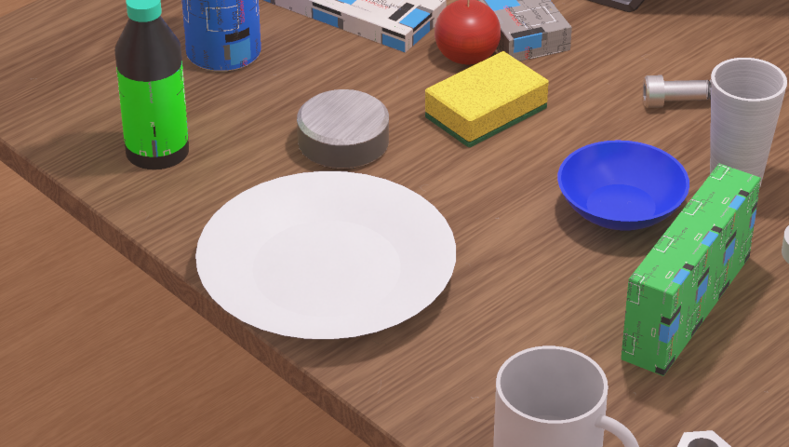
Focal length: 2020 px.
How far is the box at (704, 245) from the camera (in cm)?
175.3
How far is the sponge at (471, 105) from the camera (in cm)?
191.4
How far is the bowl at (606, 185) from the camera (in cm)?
178.5
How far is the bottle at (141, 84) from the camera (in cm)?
180.2
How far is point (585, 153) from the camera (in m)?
1.82
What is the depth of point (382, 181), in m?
1.80
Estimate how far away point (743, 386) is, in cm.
163.1
